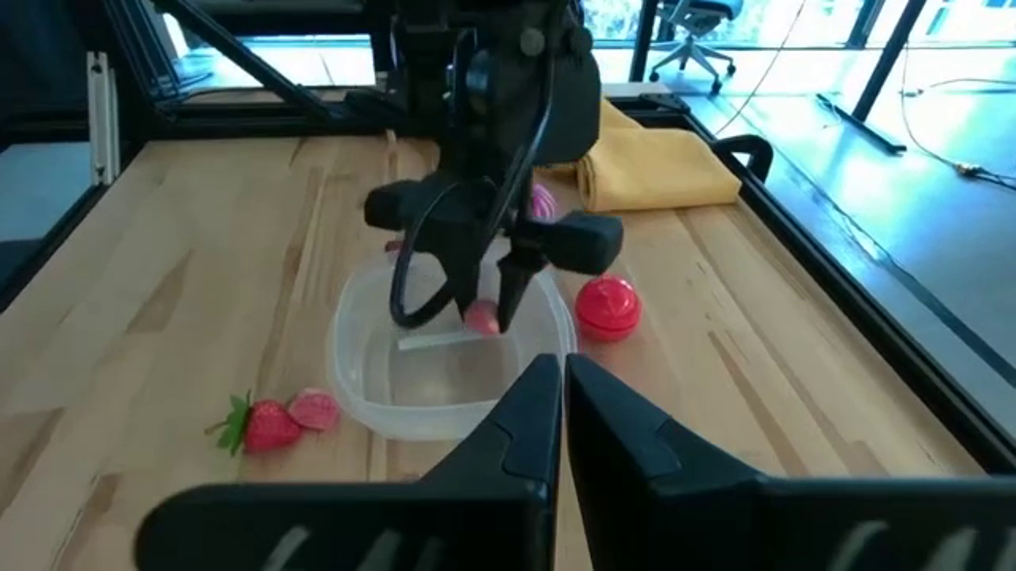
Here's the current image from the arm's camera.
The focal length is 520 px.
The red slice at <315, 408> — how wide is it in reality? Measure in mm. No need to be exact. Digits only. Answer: 35
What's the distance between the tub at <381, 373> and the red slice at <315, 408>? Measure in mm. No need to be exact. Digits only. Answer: 57
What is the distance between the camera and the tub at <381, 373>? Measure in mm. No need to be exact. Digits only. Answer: 395
